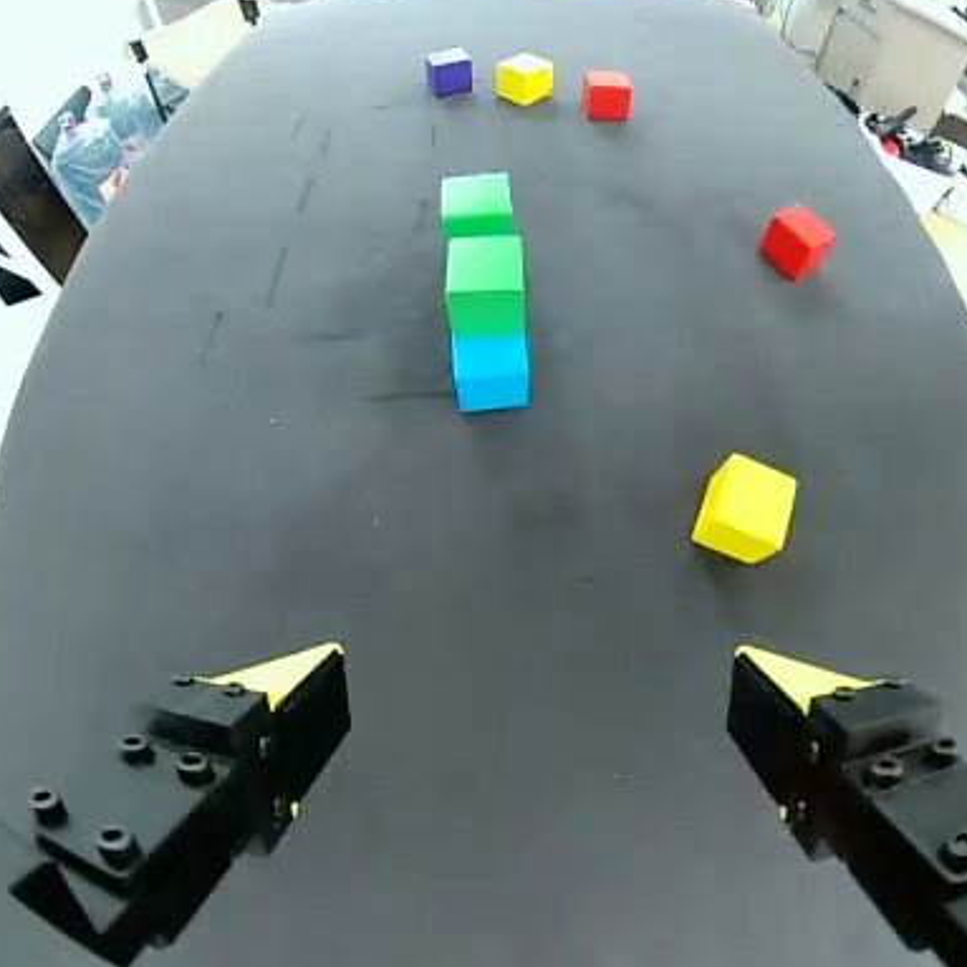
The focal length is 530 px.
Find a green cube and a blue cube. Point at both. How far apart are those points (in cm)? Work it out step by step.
Green cube: pixel (480, 266), depth: about 19.6 cm
Blue cube: pixel (488, 362), depth: about 21.3 cm
Offset in the image plane: about 3.6 cm
Depth offset = 21.3 - 19.6 = 1.7 cm
Straight-line distance = sqrt(offset in the image plane^2 + depth offset^2) = sqrt(3.6^2 + 1.7^2) = 4.0 cm
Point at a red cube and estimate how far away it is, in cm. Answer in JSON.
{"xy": [796, 246], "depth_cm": 25.8}
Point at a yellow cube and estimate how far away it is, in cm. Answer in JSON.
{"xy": [746, 513], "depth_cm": 19.2}
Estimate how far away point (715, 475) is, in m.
0.22
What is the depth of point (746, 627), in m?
0.20
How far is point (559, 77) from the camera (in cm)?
36.3
